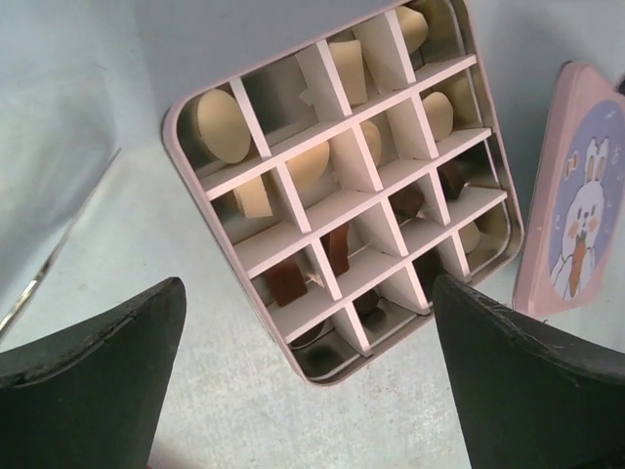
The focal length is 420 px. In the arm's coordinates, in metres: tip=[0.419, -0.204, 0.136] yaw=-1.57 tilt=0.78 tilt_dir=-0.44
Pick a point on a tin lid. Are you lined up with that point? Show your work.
Tin lid: at (596, 121)
Where the gripper would land if it went straight down: (231, 228)
Offset right in the picture ~ 0.294 m
Offset up in the picture ~ 0.073 m
Picture right, in the arm's axes = (cos(yaw), sin(yaw)) = (cos(-1.57), sin(-1.57)) = (0.001, -1.000)
Picture up, in the arm's axes = (-sin(yaw), cos(yaw)) = (1.000, 0.001)
Move = offset right * picture right + offset up * picture up = 0.294 * (0.001, -1.000) + 0.073 * (1.000, 0.001) = (0.073, -0.294) m
Target = tip + move = (0.419, -0.204) + (0.073, -0.294) = (0.492, -0.498) m
Distance to move = sqrt(0.073**2 + (-0.294)**2) = 0.303 m
Lined up (within 0.02 m)? 0.303 >= 0.02, so no
